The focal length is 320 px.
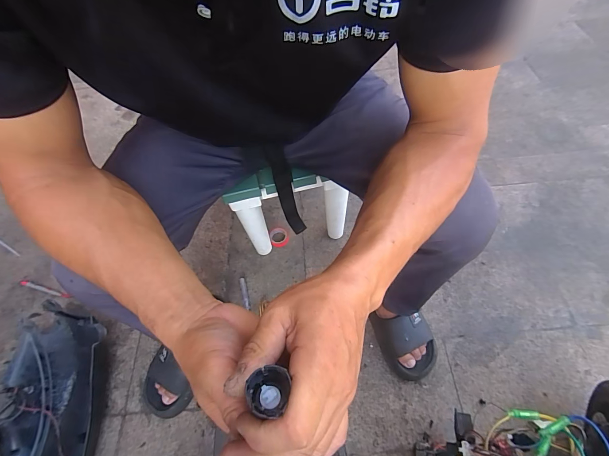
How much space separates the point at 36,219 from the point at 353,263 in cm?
27.2

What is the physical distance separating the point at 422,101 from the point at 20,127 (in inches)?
12.86

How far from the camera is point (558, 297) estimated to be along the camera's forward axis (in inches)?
28.57

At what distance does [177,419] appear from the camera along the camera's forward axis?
2.130ft

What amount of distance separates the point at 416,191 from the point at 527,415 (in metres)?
0.269

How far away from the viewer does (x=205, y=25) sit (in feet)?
0.749

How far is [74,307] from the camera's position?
771mm

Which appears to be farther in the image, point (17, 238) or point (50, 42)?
point (17, 238)

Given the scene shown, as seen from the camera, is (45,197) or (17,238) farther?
(17,238)

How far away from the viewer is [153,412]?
652 millimetres

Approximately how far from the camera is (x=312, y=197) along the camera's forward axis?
0.906 metres

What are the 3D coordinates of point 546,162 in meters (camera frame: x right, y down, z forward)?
(0.698, -0.188, 0.908)

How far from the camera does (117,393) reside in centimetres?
67.7

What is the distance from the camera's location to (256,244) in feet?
2.510

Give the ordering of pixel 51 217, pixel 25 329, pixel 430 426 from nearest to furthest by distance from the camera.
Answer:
pixel 51 217 < pixel 430 426 < pixel 25 329

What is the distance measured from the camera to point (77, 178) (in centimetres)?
28.9

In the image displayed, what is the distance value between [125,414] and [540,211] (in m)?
1.119

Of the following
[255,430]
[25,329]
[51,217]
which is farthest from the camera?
[25,329]

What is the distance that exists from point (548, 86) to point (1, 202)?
71.01 inches

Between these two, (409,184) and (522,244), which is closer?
(409,184)

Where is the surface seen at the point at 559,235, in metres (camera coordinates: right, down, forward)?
(0.655, 0.019, 0.810)

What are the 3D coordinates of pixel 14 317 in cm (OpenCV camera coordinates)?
(-71.7, 22.1, 78.1)

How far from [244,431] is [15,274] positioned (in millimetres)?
977
